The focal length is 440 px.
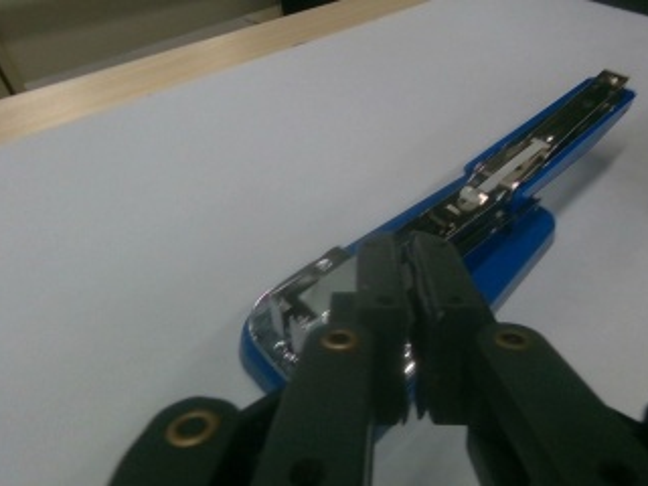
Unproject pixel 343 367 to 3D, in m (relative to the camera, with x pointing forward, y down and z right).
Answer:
(0.067, 0.019, 0.003)

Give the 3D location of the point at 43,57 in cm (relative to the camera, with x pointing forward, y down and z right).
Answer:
(120.3, -48.4, -72.9)

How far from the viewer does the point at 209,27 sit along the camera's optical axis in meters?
1.483

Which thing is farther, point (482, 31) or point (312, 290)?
point (482, 31)

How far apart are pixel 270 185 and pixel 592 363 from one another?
6.00 inches

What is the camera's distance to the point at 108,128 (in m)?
0.248

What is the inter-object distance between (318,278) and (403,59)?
0.250 m

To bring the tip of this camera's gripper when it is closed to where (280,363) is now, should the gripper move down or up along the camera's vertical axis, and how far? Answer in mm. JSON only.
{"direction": "down", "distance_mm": 26}

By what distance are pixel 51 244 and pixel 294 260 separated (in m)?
0.100

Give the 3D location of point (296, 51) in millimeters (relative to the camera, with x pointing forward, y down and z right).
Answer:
(316, -137, -19)

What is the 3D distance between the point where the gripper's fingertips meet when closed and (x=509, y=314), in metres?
0.070

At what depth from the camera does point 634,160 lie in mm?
223

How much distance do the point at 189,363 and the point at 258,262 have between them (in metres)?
0.048

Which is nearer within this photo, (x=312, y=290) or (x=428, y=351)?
(x=428, y=351)

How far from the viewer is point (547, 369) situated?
6.3 cm

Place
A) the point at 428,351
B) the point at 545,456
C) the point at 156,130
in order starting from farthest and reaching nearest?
1. the point at 156,130
2. the point at 428,351
3. the point at 545,456

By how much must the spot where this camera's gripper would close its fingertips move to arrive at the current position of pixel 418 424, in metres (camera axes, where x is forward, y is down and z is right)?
(0.015, 0.046, 0.009)

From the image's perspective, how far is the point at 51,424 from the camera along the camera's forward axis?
5.35 inches

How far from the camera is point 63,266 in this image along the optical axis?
180 millimetres

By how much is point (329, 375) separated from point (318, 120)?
0.207 metres

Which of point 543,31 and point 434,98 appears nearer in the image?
point 434,98

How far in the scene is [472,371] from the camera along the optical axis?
0.236ft

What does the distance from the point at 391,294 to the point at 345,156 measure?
0.155 metres

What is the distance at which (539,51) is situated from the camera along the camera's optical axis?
319 millimetres

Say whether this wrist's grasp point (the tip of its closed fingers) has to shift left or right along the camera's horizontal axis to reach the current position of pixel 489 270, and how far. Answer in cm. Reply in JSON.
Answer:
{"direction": "right", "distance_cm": 4.3}

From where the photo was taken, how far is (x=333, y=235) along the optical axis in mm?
189

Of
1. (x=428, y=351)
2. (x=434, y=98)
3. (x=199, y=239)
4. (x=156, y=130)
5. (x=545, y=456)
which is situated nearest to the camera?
(x=545, y=456)
